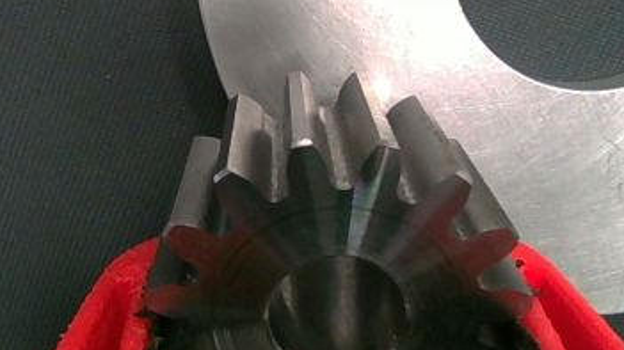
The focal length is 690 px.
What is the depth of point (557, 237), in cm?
12.3
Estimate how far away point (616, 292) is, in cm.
12.5
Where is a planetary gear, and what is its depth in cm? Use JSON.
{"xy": [336, 276], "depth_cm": 7.7}
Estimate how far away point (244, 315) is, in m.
0.08
